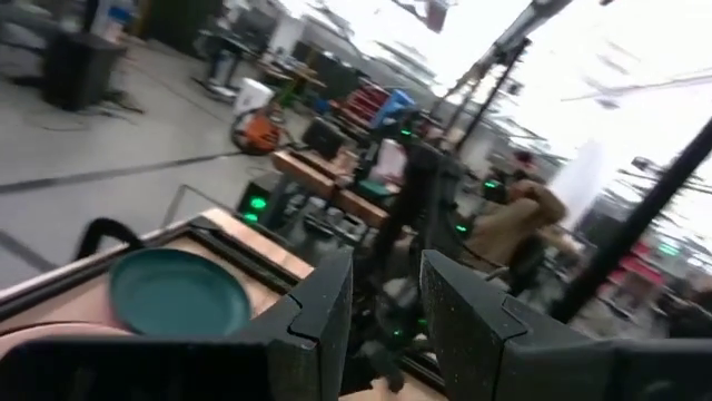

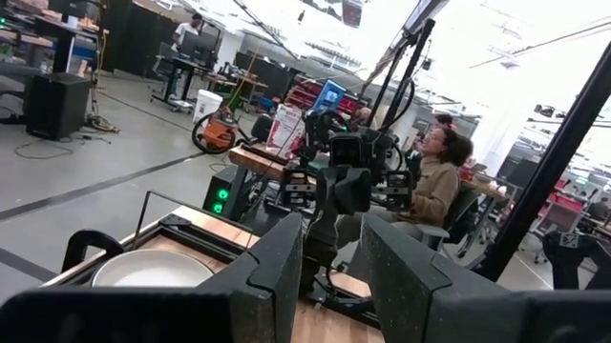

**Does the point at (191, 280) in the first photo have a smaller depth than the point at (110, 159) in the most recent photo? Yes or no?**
yes

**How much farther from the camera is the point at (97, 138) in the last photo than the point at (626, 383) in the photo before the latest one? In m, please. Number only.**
3.47

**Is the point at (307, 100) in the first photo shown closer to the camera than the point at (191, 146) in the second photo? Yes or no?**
no

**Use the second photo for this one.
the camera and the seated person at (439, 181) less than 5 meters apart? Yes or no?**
yes

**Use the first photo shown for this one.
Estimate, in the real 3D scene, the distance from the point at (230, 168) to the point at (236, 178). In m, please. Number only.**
0.21

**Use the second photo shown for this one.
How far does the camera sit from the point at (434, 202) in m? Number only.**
2.09

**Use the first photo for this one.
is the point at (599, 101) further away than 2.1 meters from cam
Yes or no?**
yes

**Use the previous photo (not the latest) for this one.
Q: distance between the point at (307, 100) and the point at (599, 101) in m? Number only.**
3.99

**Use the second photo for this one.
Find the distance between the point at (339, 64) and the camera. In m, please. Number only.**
5.28

